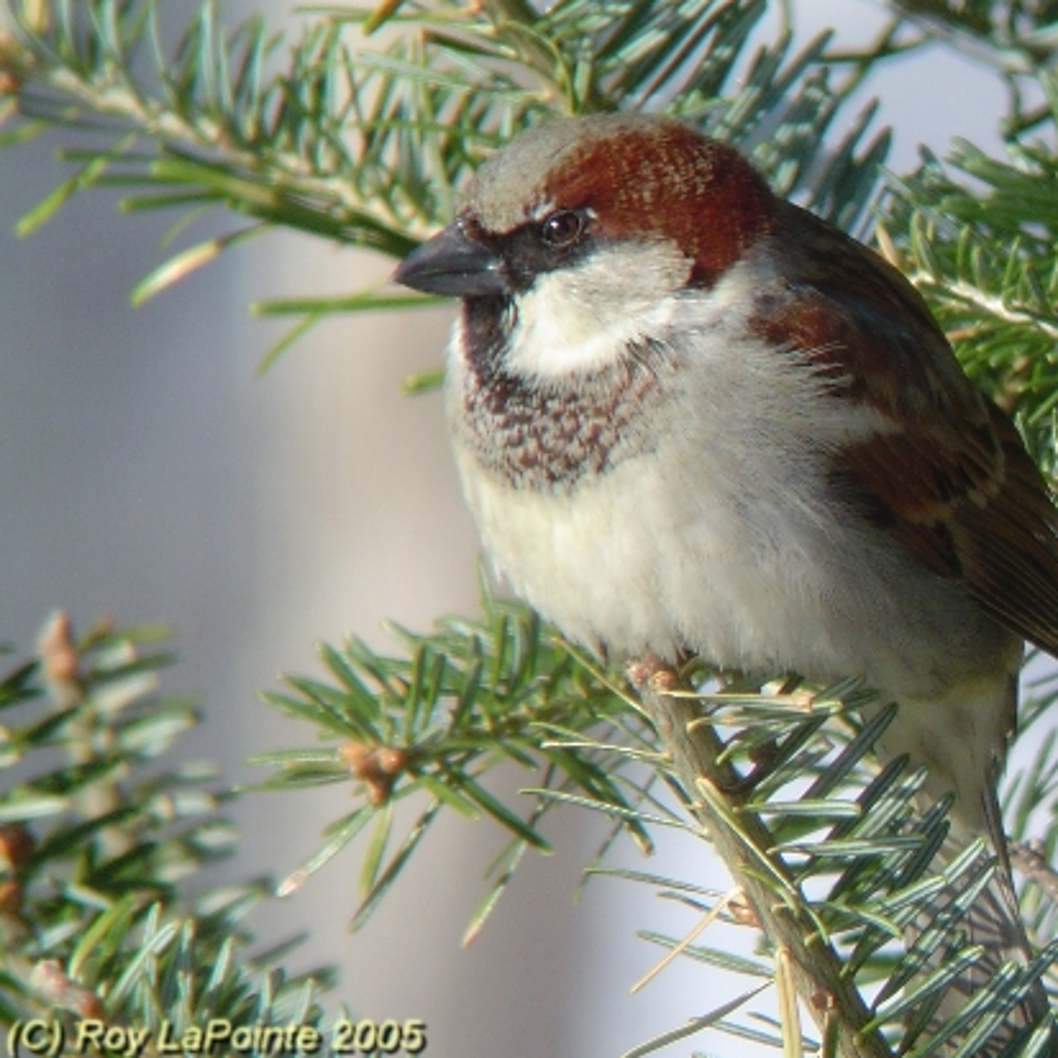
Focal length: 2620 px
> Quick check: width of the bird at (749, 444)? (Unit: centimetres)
7.3 cm
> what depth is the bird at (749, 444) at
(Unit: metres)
Somewhere near 0.378 m.
